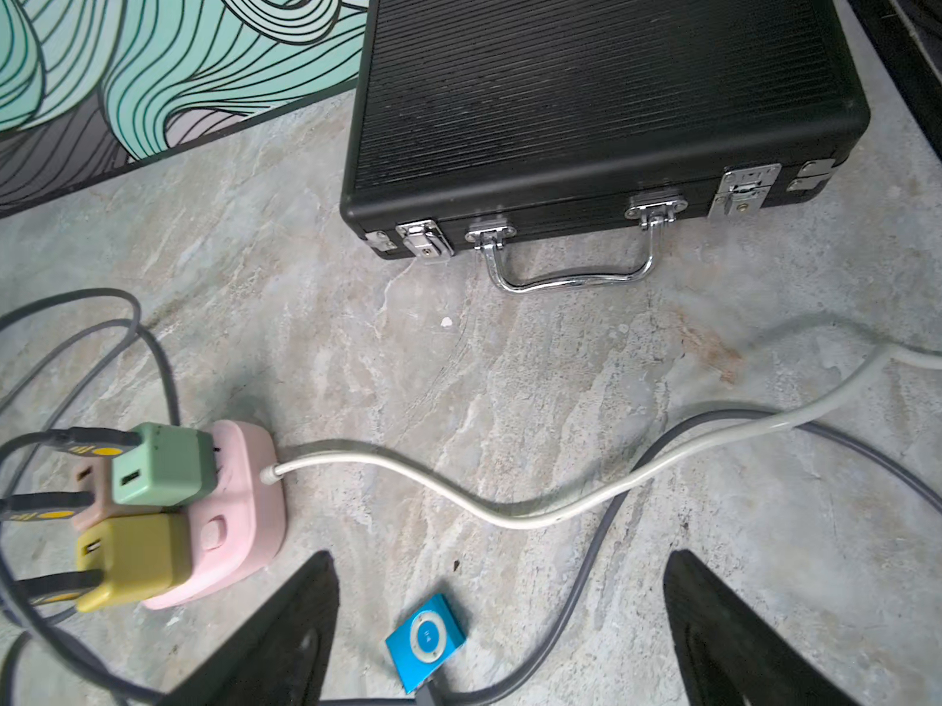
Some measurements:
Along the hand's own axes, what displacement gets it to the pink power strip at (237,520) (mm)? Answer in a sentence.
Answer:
The fingertips will meet the pink power strip at (237,520) after a gripper-frame move of 164 millimetres to the left, 115 millimetres down and 115 millimetres forward.
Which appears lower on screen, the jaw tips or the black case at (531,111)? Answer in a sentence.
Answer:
In the picture, the jaw tips appear lower than the black case at (531,111).
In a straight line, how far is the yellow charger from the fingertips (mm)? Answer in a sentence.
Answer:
From the fingertips, the distance to the yellow charger comes to 246 millimetres.
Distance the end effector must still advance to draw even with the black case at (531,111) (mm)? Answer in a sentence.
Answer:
The forward distance from the fingertips along the approach axis to the black case is 224 millimetres.
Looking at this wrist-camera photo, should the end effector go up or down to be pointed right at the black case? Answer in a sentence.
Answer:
To be aimed dead at the black case, I should move in my camera view up.
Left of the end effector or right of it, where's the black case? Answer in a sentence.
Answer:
With respect to the fingers, the black case is located on the right.
